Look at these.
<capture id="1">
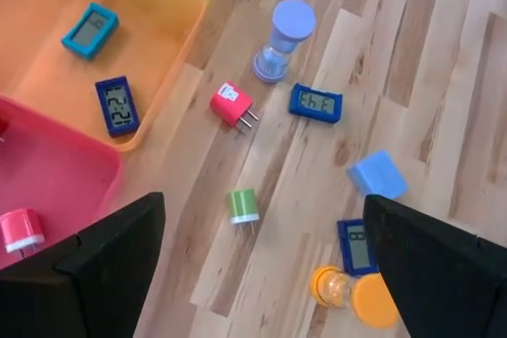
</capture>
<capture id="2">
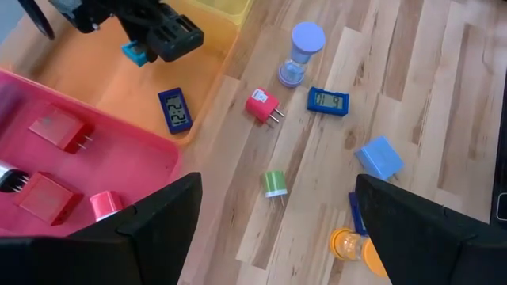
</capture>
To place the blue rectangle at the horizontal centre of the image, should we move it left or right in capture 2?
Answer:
right
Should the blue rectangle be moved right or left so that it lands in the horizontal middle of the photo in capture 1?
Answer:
right
